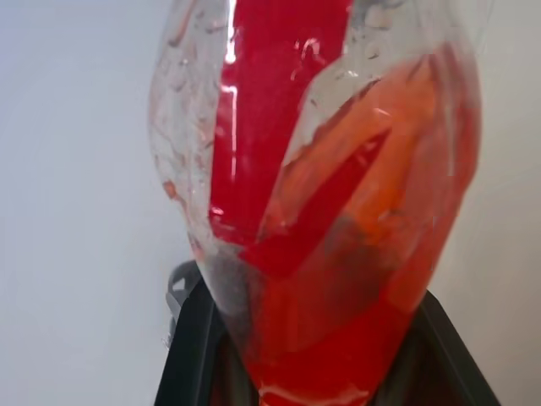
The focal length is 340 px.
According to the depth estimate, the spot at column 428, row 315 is 0.07 m from the camera.
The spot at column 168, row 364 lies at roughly 0.06 m from the camera.
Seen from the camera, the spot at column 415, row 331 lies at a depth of 0.07 m.
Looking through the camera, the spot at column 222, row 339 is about 0.06 m away.
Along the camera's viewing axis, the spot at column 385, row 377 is 0.07 m out.
